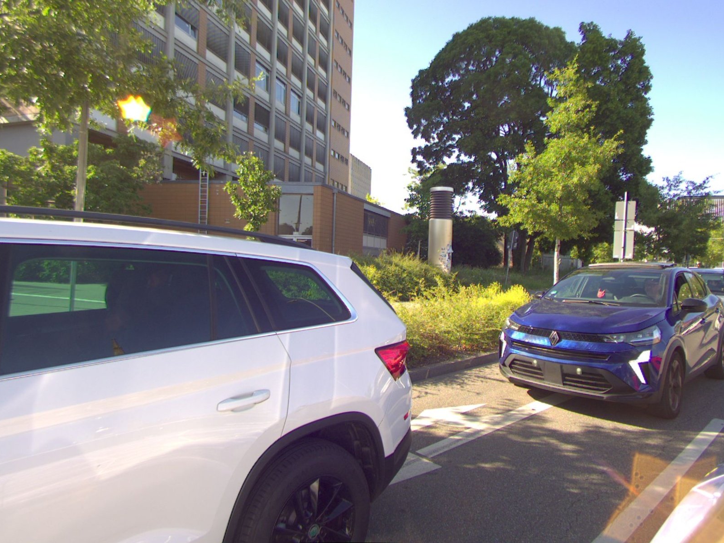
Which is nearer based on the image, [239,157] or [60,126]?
[60,126]

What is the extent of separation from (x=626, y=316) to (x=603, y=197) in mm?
27098

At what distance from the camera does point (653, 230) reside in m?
19.7

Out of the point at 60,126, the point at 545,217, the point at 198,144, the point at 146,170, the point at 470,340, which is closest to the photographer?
the point at 60,126

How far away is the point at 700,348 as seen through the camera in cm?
535

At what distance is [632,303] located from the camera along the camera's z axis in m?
5.11

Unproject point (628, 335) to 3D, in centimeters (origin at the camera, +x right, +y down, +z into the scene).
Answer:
(266, 62, 460)

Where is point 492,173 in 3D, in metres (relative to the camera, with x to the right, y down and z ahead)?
(9.60, -6.94, 33.25)

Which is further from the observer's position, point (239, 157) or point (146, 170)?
point (146, 170)

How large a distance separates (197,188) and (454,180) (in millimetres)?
22053

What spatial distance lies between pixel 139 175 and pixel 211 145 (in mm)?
19187

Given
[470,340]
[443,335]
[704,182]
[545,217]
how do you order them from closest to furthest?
[443,335], [470,340], [545,217], [704,182]

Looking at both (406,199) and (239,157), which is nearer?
(239,157)

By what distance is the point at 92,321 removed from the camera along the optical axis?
2684 millimetres

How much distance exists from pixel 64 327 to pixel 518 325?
448cm

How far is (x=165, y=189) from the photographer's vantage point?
80.5 feet

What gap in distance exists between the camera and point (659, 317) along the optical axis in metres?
4.73

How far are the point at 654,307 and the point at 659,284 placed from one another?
4.21 feet

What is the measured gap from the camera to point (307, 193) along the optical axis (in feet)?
77.7

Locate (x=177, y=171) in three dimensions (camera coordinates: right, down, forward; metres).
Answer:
(-13.78, -7.16, 32.98)

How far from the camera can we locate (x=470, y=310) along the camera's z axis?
27.0ft

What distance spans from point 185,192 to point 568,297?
2271 cm

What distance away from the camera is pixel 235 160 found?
479cm
